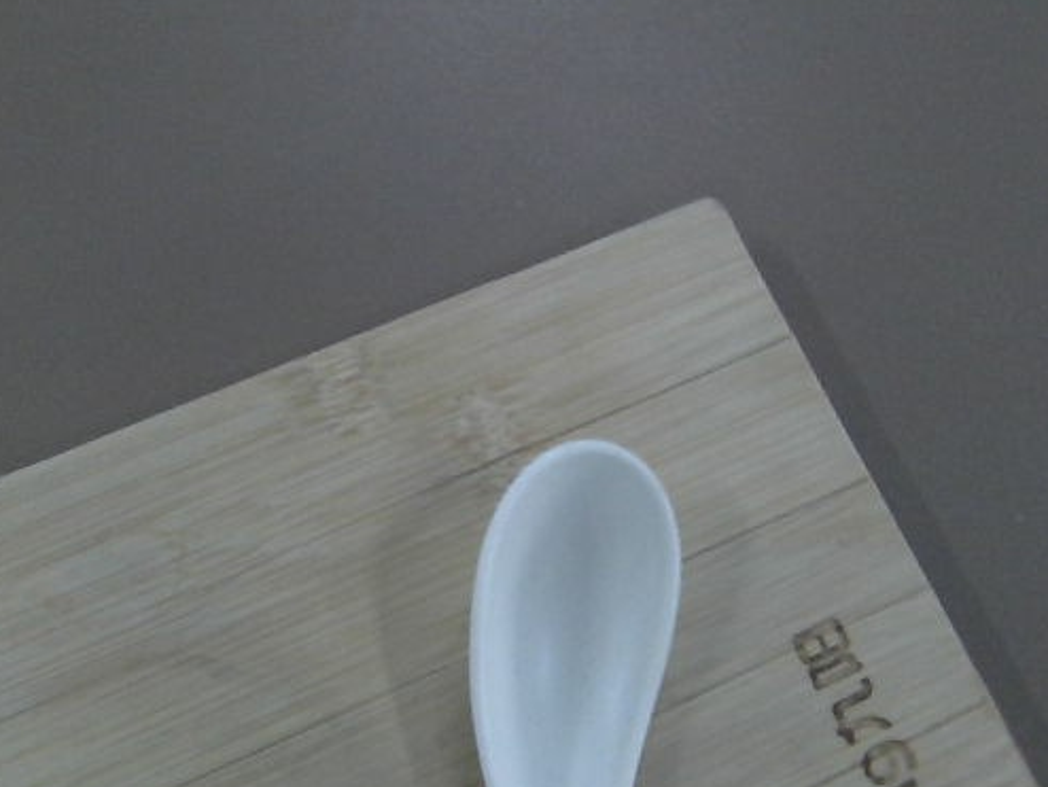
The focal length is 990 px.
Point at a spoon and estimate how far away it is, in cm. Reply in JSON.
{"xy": [575, 571], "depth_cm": 16.9}
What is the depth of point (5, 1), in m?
0.22
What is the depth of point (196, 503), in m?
0.18
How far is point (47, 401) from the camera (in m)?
0.20
